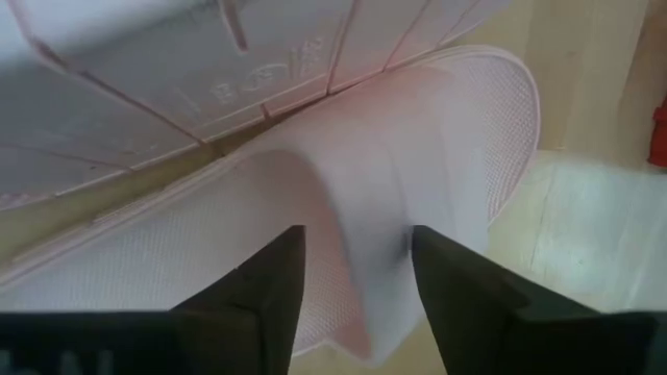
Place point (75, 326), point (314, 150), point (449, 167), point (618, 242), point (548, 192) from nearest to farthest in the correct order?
point (75, 326)
point (314, 150)
point (449, 167)
point (548, 192)
point (618, 242)

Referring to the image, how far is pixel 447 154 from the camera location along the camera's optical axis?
0.131 meters

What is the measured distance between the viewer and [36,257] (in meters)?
0.129

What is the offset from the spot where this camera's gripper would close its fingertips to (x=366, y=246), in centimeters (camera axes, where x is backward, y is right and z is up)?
(-0.3, 0.0, -0.2)

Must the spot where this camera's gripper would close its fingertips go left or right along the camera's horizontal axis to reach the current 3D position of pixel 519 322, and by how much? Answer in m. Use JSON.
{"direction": "right", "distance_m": 0.020}

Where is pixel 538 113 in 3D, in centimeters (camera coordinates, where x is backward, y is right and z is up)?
(-17.9, 10.9, 3.9)

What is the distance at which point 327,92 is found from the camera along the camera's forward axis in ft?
0.463

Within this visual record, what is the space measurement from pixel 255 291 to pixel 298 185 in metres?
0.083

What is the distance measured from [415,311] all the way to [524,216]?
0.135 meters

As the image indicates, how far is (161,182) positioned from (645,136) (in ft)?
1.044

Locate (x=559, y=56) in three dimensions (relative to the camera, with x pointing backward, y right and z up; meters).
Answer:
(-0.198, 0.133, 0.076)

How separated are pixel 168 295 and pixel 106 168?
61 mm

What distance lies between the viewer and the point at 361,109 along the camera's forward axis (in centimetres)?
12.3

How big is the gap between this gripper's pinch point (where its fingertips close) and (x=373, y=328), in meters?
0.036

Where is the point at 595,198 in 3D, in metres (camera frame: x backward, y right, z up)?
(-0.241, 0.188, -0.009)

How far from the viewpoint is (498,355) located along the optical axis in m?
0.062

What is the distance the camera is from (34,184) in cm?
10.4

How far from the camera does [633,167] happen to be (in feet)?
0.812

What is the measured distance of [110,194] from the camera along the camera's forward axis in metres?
0.134

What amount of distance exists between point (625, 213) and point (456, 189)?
21.4 cm

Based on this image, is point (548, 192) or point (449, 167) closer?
point (449, 167)

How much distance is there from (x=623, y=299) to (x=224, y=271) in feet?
1.087

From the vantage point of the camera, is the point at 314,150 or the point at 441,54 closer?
the point at 314,150

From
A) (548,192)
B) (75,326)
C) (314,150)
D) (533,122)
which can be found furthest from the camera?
(548,192)

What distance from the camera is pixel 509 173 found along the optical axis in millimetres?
185

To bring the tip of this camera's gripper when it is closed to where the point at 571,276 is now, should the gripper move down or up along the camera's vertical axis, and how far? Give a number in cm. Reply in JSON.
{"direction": "down", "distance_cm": 5.0}

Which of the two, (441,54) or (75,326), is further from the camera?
(441,54)
